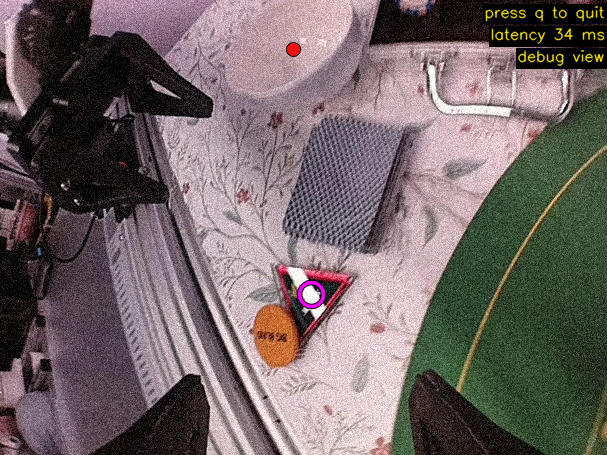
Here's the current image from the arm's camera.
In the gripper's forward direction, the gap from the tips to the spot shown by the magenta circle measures 4.8 in.
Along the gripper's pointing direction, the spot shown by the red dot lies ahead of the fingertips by 10.0 in.
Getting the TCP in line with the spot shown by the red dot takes 0.4 in left and 4.8 in up.
